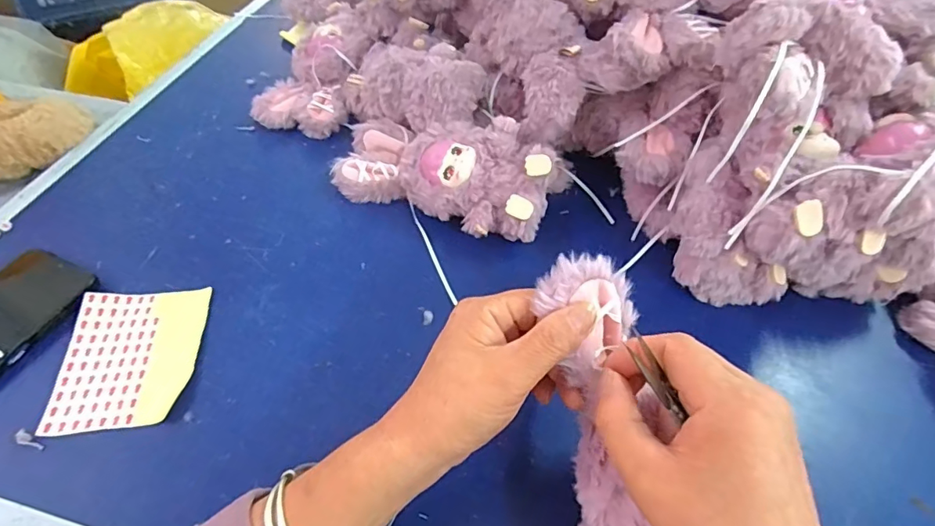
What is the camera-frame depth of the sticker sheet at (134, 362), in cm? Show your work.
Edge pixels: (35, 435), (212, 288)
Actual size parallel to the image plane ≈ 18.5 cm
Apparent size = √((212 − 35)² + (435 − 288)²) = 230 px
Focal length ≈ 490 px
Depth = focal length × actual size / apparent size = 490 × 18.5 / 230 = 39.4 cm
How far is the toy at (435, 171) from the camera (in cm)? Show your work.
Edge pixels: (353, 128), (564, 189)
Actual size parallel to the image plane ≈ 22.5 cm
Apparent size = √((564 − 353)² + (189 − 128)²) = 220 px
Depth = focal length × actual size / apparent size = 490 × 22.5 / 220 = 50.1 cm
